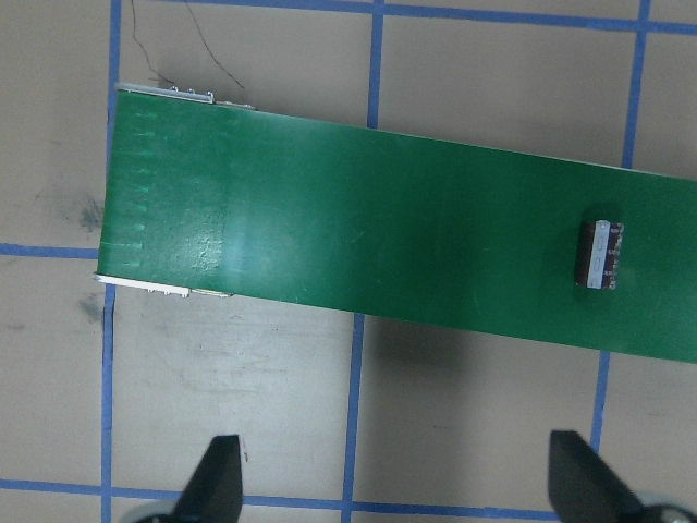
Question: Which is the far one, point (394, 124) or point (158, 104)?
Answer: In terms of distance to the camera, between point (394, 124) and point (158, 104) the larger belongs to point (394, 124).

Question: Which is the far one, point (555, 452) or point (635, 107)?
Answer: In terms of distance to the camera, between point (555, 452) and point (635, 107) the larger belongs to point (635, 107).

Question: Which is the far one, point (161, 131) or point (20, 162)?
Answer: In terms of distance to the camera, between point (161, 131) and point (20, 162) the larger belongs to point (20, 162).

